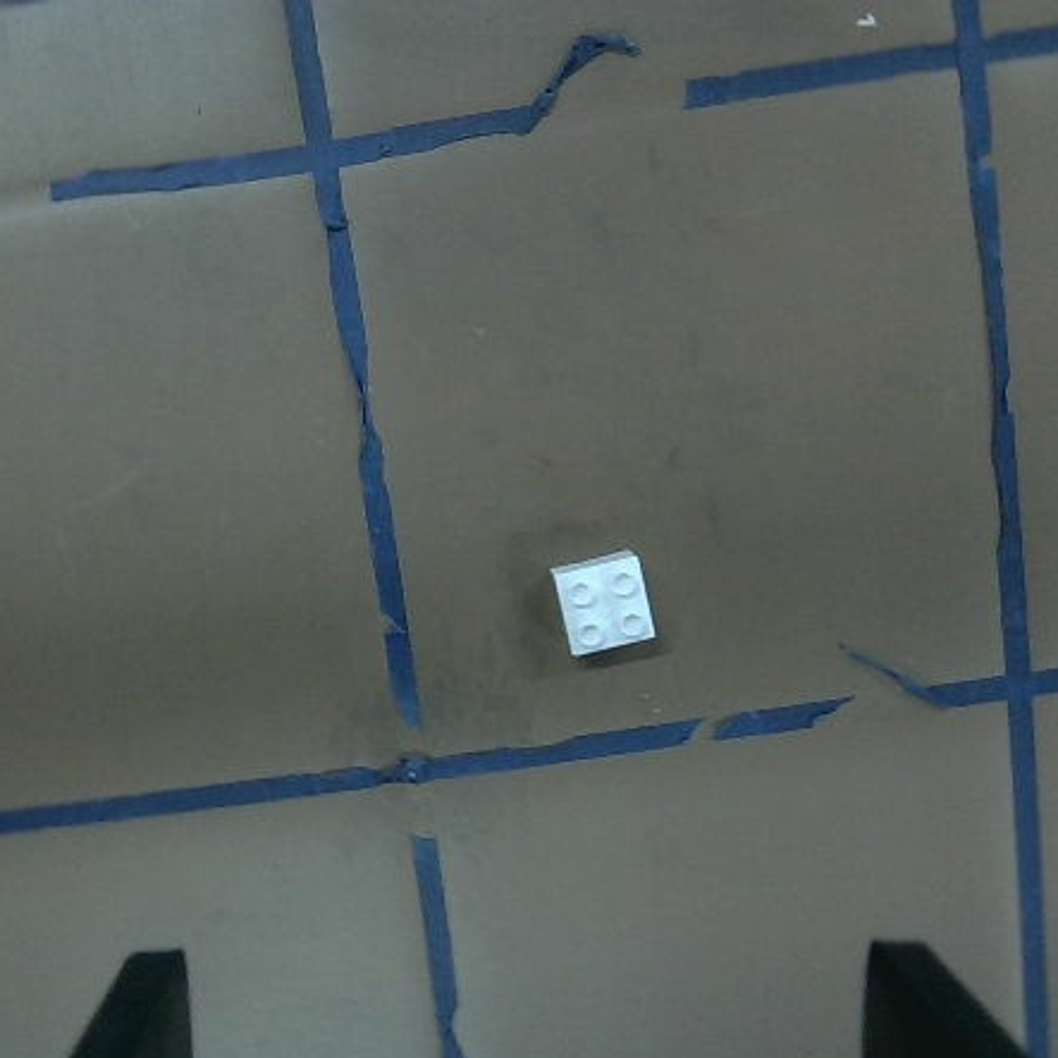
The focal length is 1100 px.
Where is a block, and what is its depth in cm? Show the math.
Location: (603, 591)
Endpoints: (594, 560), (614, 646)
Apparent size = √((614 − 594)² + (646 − 560)²) = 88 px
True size ≈ 3.3 cm
Distance = focal length × true size / apparent size = 1100 × 3.3 / 88 = 41.2 cm
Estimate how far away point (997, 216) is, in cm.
41.1
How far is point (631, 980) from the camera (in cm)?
45.1
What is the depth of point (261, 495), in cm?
42.7
